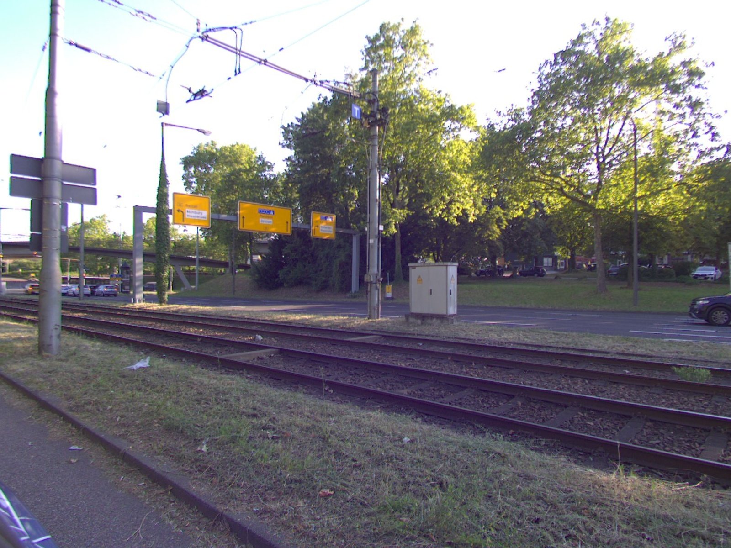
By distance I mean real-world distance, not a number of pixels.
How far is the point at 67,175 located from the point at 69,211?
2.31 feet

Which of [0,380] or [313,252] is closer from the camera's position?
[0,380]

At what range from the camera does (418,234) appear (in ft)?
147

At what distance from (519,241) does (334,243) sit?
23.7m

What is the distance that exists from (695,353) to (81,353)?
11.2 m

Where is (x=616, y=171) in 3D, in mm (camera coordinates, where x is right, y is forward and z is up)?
(14406, 26122, 5718)

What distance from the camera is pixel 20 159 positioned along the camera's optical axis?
8175mm

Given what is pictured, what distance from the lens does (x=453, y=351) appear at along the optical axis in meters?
10.1

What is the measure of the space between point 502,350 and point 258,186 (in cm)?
4342

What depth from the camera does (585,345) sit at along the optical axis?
32.1ft

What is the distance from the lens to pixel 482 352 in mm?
9863

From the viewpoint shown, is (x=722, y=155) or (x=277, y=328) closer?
(x=277, y=328)

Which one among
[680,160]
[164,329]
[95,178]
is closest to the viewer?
[95,178]

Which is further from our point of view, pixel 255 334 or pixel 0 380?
pixel 255 334

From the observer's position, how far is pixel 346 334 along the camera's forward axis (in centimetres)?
1295

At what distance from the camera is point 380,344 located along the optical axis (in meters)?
11.3

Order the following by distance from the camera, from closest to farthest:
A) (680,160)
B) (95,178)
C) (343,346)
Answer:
(95,178), (343,346), (680,160)

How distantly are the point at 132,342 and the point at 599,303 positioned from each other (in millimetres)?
24807

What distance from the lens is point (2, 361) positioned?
25.8 ft

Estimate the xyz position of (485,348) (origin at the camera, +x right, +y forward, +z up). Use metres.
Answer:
(2.65, 10.09, -1.61)

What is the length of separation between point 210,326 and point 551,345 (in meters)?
10.4

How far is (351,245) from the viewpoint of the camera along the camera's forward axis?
4540cm

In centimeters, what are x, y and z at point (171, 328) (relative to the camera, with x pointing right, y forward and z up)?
(-644, 1515, -175)
